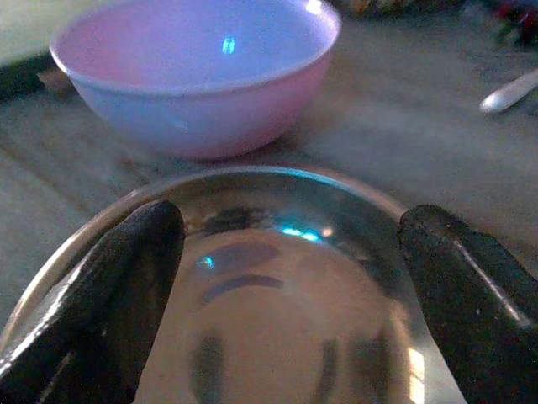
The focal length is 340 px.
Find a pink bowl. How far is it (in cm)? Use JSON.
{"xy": [215, 101], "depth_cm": 14.5}
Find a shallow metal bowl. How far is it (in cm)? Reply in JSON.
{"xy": [292, 307], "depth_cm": 13.5}
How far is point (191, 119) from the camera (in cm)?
15.5
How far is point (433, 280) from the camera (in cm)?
8.0
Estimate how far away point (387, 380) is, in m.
0.115
